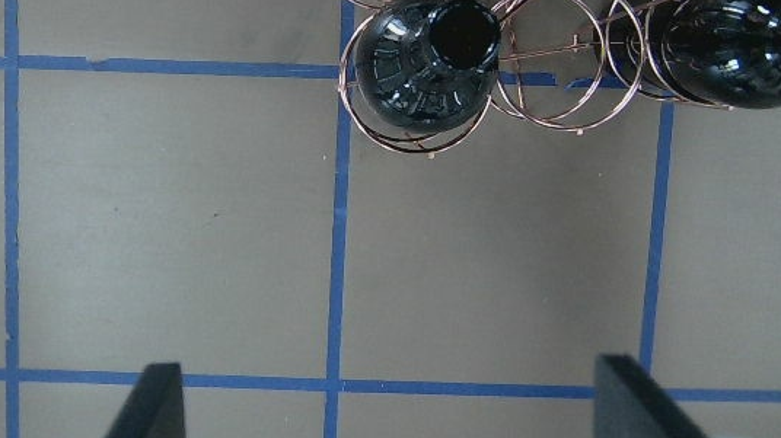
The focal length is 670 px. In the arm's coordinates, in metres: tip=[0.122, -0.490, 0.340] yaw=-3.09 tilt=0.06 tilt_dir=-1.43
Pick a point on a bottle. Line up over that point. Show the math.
Bottle: pixel (410, 88)
Spot straight below the gripper: (354, 186)
Offset right in the image ≈ 0.023 m
Offset up in the image ≈ 0.070 m
Image right, in the arm's axes = (cos(yaw), sin(yaw)) = (cos(-3.09), sin(-3.09)) = (-0.999, -0.052)
Image up, in the arm's axes = (-sin(yaw), cos(yaw)) = (0.052, -0.999)
Move = offset right × image right + offset up × image up = 0.023 × (-0.999, -0.052) + 0.070 × (0.052, -0.999) = (-0.019, -0.071) m
New position = tip + move = (0.122, -0.490) + (-0.019, -0.071) = (0.103, -0.561) m
Length of the move = √((-0.019)² + (-0.071)²) = 0.073 m
Lined up before moving (within 0.02 m)? 0.073 ≥ 0.02, so no
